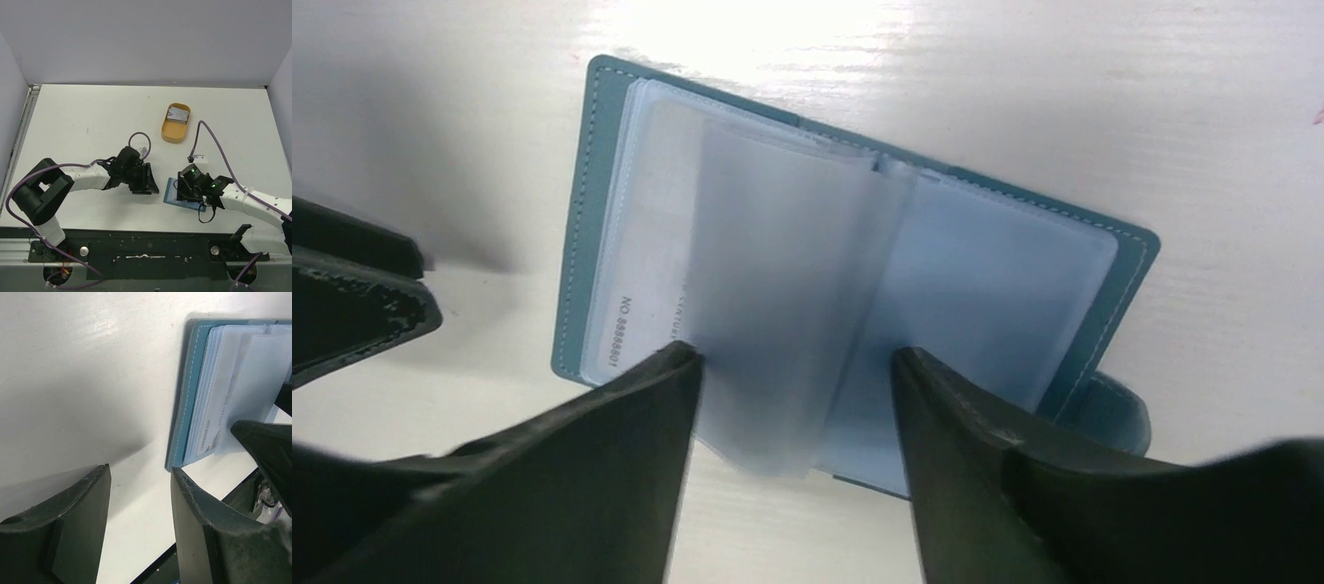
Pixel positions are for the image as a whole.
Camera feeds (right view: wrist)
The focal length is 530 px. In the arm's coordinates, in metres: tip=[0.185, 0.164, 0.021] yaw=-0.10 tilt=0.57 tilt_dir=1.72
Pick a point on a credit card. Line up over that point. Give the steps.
Credit card: pixel (645, 274)
Spot straight below the gripper: (795, 351)
Offset right in the image ≈ -0.045 m
Offset up in the image ≈ 0.020 m
Image right, in the arm's axes = (cos(yaw), sin(yaw)) = (cos(-0.10), sin(-0.10)) = (0.995, -0.100)
Image up, in the arm's axes = (-sin(yaw), cos(yaw)) = (0.100, 0.995)
Move = offset right * image right + offset up * image up = -0.045 * (0.995, -0.100) + 0.020 * (0.100, 0.995) = (-0.043, 0.024) m
New position = tip + move = (0.185, 0.164) + (-0.043, 0.024) = (0.142, 0.188) m
Distance to move = sqrt((-0.043)^2 + 0.024^2) = 0.049 m
Lined up to begin with (within 0.02 m)? 0.049 >= 0.02, so no
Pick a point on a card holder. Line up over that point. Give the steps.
Card holder: pixel (1011, 280)
Spot straight below the gripper: (795, 351)
Offset right in the image ≈ 0.059 m
Offset up in the image ≈ 0.022 m
Image right, in the arm's axes = (cos(yaw), sin(yaw)) = (cos(-0.10), sin(-0.10)) = (0.995, -0.100)
Image up, in the arm's axes = (-sin(yaw), cos(yaw)) = (0.100, 0.995)
Move = offset right * image right + offset up * image up = 0.059 * (0.995, -0.100) + 0.022 * (0.100, 0.995) = (0.061, 0.016) m
New position = tip + move = (0.185, 0.164) + (0.061, 0.016) = (0.246, 0.180) m
Distance to move = sqrt(0.061^2 + 0.016^2) = 0.063 m
Lined up to begin with (within 0.02 m)? 0.063 >= 0.02, so no
